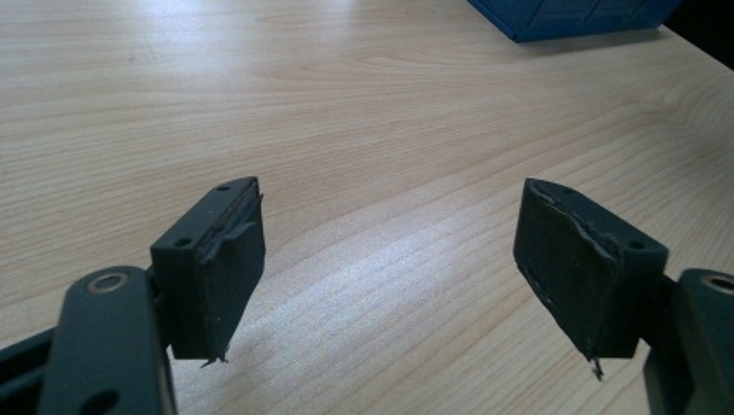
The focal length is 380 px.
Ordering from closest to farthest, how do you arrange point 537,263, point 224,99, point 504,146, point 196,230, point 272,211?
point 196,230 < point 537,263 < point 272,211 < point 224,99 < point 504,146

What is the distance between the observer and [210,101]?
19.6 cm

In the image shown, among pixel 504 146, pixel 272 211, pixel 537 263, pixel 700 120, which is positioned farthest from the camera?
pixel 700 120

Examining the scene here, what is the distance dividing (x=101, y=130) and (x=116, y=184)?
3.3 centimetres

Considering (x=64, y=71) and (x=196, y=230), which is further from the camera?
(x=64, y=71)

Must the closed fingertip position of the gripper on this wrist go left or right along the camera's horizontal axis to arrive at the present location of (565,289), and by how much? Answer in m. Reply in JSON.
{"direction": "right", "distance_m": 0.041}

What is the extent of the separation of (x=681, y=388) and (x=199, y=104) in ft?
0.681

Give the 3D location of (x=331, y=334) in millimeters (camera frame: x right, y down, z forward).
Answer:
(-13, 47, 140)

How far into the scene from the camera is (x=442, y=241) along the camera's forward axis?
0.582 feet

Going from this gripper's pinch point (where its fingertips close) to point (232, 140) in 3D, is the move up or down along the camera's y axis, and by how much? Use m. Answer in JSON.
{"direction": "up", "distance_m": 0.028}

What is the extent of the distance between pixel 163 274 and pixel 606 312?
8.6 cm

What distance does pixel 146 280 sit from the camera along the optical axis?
6.9cm

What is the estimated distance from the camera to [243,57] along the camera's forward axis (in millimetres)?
223

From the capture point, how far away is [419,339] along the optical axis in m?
0.147

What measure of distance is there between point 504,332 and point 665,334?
9.4 cm

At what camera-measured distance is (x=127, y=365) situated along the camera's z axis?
0.169ft

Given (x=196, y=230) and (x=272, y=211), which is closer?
(x=196, y=230)

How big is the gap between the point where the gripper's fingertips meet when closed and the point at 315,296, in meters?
0.061

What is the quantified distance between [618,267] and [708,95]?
1.359 ft

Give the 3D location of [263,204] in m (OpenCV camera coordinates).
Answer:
(-0.046, -0.001, 0.167)

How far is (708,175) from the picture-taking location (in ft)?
0.883

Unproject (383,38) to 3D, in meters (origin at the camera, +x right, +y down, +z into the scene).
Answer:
(0.012, -0.123, 0.273)

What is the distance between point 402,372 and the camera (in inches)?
5.42

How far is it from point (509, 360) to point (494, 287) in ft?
0.104

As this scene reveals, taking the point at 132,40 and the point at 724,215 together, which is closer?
the point at 132,40

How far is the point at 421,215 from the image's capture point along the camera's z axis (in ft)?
0.604

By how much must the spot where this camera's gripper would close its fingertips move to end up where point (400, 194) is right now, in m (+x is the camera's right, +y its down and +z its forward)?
(0.012, -0.002, 0.081)
